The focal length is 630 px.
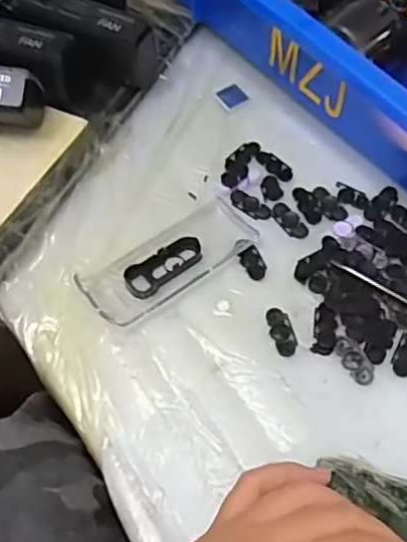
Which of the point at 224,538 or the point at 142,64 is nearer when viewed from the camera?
the point at 224,538

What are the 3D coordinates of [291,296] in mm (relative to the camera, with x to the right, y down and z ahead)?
(51, 15, 367)

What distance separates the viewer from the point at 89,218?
0.40 meters

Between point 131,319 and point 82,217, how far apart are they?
0.09m

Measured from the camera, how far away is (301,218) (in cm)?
39.8

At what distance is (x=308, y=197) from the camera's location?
407mm

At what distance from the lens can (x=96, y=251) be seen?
38.4 centimetres

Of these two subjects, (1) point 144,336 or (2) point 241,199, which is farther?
(2) point 241,199

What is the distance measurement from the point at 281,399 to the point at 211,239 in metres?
0.11

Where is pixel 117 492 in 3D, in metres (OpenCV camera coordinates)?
(-0.043, 0.111, 0.310)

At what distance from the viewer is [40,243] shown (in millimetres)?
392

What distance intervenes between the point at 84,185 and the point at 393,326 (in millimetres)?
214

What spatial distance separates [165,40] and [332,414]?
0.32 metres

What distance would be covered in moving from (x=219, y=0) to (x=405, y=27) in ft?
0.42

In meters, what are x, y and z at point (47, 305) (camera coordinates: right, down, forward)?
(-0.092, 0.021, 0.369)

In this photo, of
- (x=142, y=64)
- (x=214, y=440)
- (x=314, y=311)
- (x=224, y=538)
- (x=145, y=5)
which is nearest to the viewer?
(x=224, y=538)

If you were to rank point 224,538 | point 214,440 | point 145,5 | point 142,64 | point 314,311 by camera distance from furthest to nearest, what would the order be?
point 145,5, point 142,64, point 314,311, point 214,440, point 224,538

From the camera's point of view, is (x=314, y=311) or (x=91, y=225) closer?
(x=314, y=311)

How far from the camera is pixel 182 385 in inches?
13.33

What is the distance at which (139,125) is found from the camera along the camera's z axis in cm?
44.9

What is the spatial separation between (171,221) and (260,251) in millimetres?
61

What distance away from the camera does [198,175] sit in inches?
16.62

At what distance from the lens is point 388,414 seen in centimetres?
32.5
